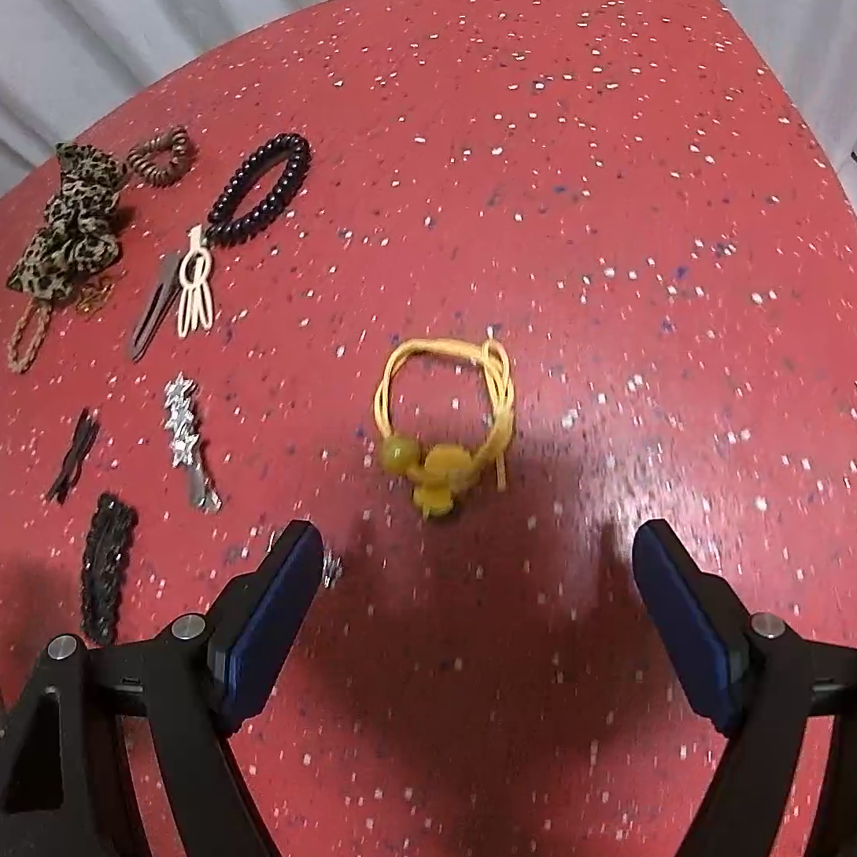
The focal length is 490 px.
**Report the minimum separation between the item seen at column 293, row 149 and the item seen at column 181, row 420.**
around 0.06 m

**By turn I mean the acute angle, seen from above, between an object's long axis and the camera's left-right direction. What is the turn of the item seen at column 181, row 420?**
around 67 deg

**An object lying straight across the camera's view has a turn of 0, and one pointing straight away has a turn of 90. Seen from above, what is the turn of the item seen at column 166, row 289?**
around 59 deg

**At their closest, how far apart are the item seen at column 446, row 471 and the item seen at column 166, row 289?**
around 0.13 m

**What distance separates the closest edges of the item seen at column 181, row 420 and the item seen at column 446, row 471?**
around 0.08 m

